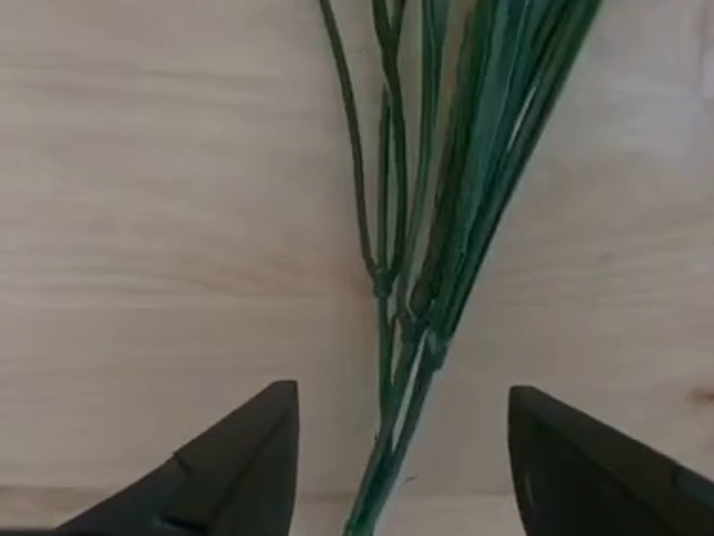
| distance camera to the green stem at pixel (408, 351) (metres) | 0.139 |
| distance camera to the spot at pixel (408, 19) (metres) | 0.133 |
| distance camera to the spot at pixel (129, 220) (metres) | 0.136 |
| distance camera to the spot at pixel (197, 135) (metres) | 0.134 |
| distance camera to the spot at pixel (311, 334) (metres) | 0.140 |
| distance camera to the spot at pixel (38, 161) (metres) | 0.134 |
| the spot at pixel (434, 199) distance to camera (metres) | 0.135 |
